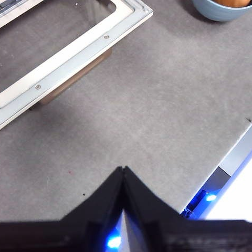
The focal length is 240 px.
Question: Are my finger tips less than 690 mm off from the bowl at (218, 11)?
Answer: Yes.

